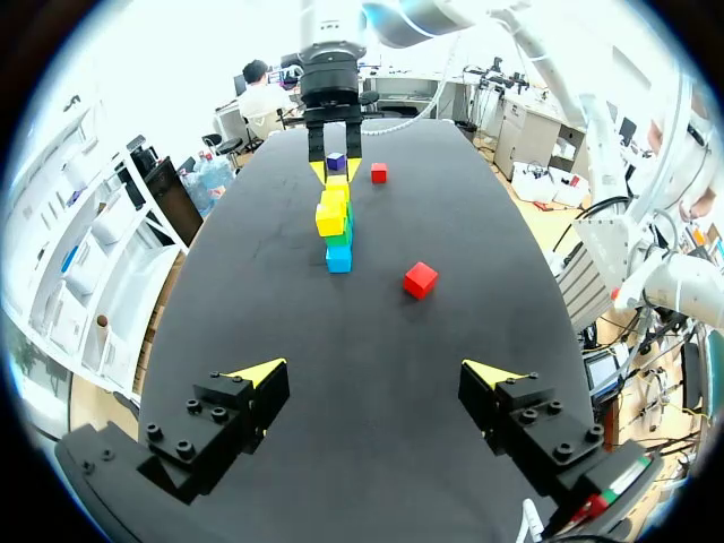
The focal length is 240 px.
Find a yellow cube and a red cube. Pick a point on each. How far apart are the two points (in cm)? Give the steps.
Yellow cube: pixel (330, 221), depth ≈ 28.1 cm
Red cube: pixel (421, 277), depth ≈ 29.3 cm
Offset across the image ≈ 13.1 cm
Depth offset = 29.3 - 28.1 = 1.2 cm
Total distance = √(offset across the image² + depth offset²) = √(13.1² + 1.2²) = 13.2 cm
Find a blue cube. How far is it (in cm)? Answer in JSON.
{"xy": [337, 255], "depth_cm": 31.8}
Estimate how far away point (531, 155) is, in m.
1.561
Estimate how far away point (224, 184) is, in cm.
175.4
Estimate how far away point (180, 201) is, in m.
1.359
